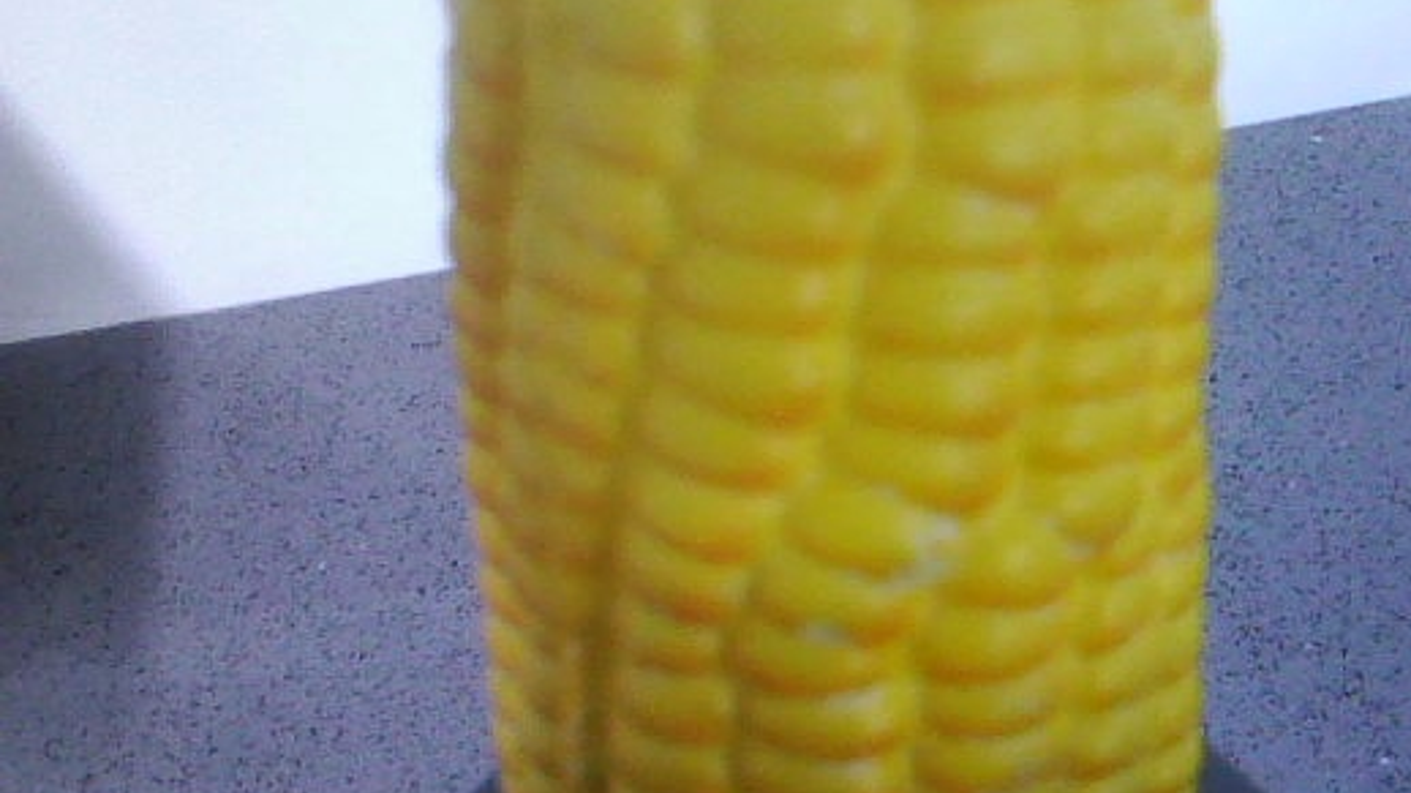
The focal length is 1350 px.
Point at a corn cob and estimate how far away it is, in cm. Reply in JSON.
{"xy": [832, 156], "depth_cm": 6.9}
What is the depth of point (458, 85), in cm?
7.6
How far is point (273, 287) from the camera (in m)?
0.540
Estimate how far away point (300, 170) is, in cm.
48.1
